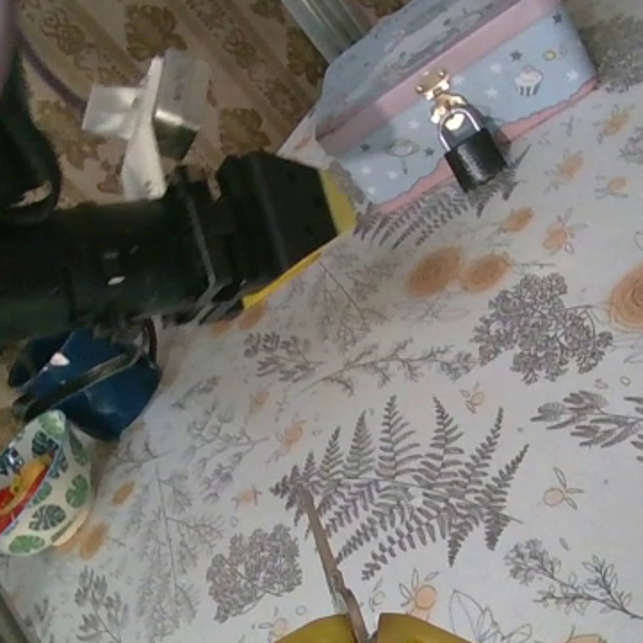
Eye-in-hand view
The padlock — how wide is it in reality, in centimetres? A rough figure will do. Leave out the unit.
Answer:
3
The padlock — real length, in centimetres? A rough figure will do. Leave out the unit.
Answer:
5
Checking: how far is the padlock from my camera right now, in centimetres? A rough figure will do. Leave out the unit.
Answer:
44
